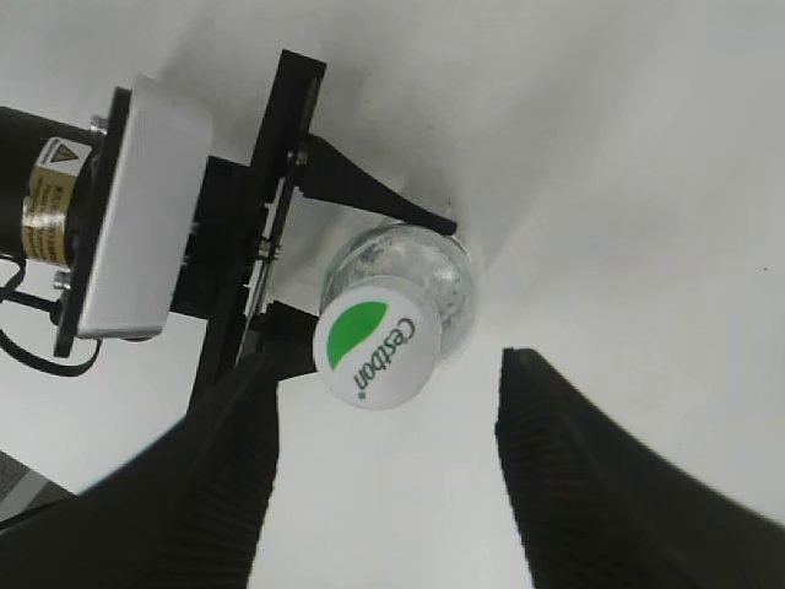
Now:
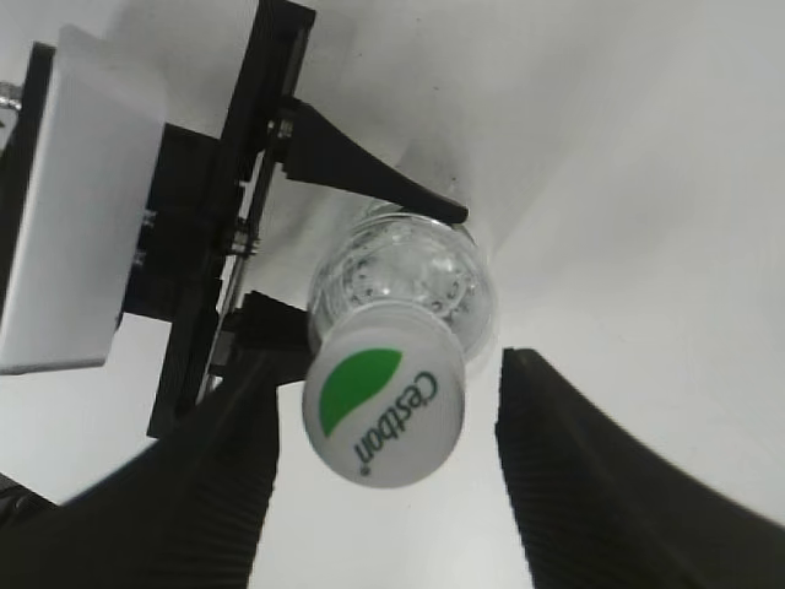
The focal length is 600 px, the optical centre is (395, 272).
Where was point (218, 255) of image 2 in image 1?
[247, 265]
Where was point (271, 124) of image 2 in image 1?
[290, 154]
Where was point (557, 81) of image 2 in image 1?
[536, 117]
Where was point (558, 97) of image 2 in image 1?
[537, 131]
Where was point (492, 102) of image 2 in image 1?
[480, 136]
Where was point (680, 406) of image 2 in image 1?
[663, 405]
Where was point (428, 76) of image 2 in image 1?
[425, 116]
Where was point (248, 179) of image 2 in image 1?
[271, 201]
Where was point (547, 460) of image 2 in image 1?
on the gripper
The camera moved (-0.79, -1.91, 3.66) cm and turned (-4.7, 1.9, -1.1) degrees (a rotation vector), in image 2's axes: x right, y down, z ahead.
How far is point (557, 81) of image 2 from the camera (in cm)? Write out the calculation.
In image 1: (536, 117)
Lens distortion: small
Corrected for the turn = (536, 117) rotated by (4.7, -1.9, 1.1) degrees = (522, 67)
Parallax in x = 522 - 557 = -35 px
Pixels from centre = 522 - 395 = 127 px
Depth = (focal length * move right - pixels from centre * move ahead) / parallax = (600 * (-0.79) - 127 * 3.66) / (-35) = (-474 - 464.82) / (-35) = -938.82 / (-35) = 26.8 cm
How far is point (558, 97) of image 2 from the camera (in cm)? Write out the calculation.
In image 1: (537, 131)
Lens distortion: small
Corrected for the turn = (537, 131) rotated by (4.7, -1.9, 1.1) degrees = (522, 82)
Parallax in x = 522 - 558 = -36 px
Pixels from centre = 522 - 395 = 127 px
Depth = (focal length * move right - pixels from centre * move ahead) / parallax = (600 * (-0.79) - 127 * 3.66) / (-36) = (-474 - 464.82) / (-36) = -938.82 / (-36) = 26.1 cm
